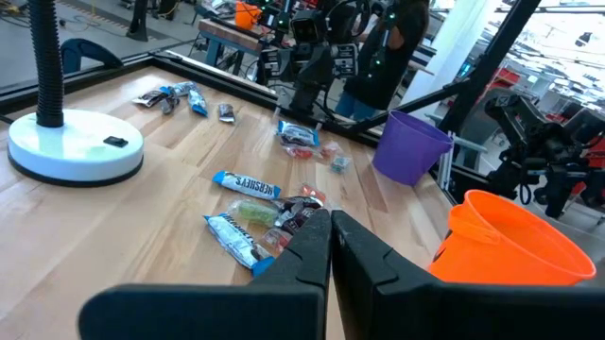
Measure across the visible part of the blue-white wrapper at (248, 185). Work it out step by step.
Physical size ≈ 9.0 cm
Endpoints: (215, 174), (278, 195)
Apparent size = √((278 − 215)² + (195 − 174)²) = 66 px
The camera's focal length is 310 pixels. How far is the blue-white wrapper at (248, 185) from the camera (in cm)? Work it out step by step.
Depth = focal length × physical size / apparent size = 310 × 9.0 / 66 = 42.3 cm
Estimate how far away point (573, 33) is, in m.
3.237
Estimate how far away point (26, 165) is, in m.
0.300
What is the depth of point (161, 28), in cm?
432.5
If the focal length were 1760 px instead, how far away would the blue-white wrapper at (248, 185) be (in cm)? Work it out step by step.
Depth = focal length × physical size / apparent size = 1760 × 9.0 / 66 = 240.0 cm
